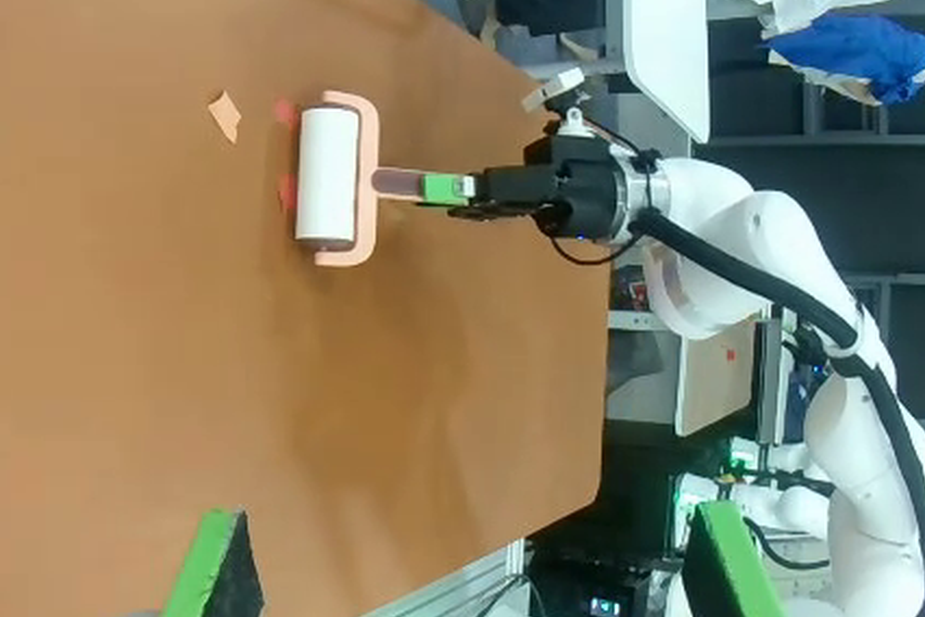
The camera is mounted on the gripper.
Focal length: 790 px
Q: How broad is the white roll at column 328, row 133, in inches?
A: About 1.8 inches
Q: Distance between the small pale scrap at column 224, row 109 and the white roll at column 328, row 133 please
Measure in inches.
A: About 3.4 inches
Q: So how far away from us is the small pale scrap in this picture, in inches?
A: About 20.6 inches
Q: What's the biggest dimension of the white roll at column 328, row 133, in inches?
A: About 4.2 inches
